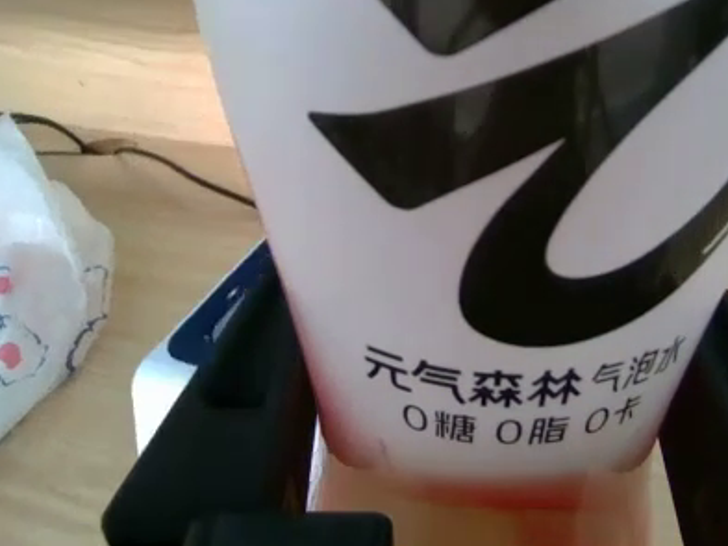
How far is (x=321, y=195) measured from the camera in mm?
61

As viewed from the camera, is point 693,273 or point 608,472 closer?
point 693,273

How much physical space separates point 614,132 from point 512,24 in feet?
0.04

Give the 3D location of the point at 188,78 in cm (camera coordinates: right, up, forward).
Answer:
(-15.6, 17.7, 57.0)

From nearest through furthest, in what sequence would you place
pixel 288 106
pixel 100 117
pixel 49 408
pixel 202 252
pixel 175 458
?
pixel 288 106 < pixel 175 458 < pixel 49 408 < pixel 202 252 < pixel 100 117

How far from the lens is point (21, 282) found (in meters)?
0.30

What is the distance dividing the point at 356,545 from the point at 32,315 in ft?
0.89

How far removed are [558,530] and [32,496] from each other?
0.781 feet

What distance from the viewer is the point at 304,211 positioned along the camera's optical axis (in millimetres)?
64

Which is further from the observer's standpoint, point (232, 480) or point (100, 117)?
point (100, 117)

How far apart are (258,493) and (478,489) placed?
30 mm

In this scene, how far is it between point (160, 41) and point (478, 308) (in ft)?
1.87

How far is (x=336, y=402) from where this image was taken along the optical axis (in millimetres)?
85

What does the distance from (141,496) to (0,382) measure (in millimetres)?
222

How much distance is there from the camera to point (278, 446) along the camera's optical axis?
0.263 feet

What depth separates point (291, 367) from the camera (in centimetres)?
9.2

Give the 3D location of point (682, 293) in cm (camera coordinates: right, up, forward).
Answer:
(3.6, -0.2, 6.4)

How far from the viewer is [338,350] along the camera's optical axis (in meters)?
0.08

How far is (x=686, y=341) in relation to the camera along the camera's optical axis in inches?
2.85

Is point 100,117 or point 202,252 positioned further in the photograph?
point 100,117

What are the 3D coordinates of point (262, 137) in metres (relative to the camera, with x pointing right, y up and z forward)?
(-0.010, 0.013, 0.062)

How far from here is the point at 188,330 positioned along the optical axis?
25.2cm

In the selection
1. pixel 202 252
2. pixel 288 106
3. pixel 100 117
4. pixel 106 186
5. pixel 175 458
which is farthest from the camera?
pixel 100 117
